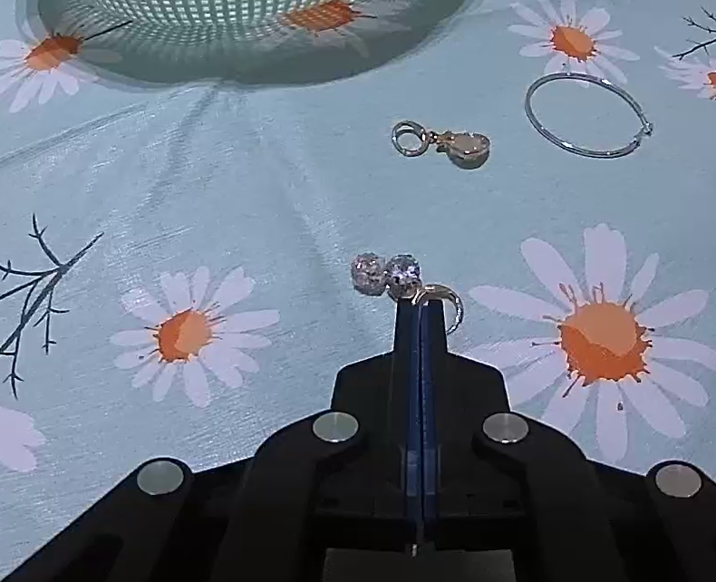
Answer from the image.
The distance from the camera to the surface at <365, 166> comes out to 15.7 centimeters.
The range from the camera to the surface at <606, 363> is 12.6 centimeters.
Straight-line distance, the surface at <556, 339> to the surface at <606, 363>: 1.4 centimeters.
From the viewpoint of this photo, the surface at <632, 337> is 12.9 centimeters away.
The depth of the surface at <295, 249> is 14.3 centimeters.
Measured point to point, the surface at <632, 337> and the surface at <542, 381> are 2.7 centimeters apart.
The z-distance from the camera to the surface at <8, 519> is 10.1 centimeters.
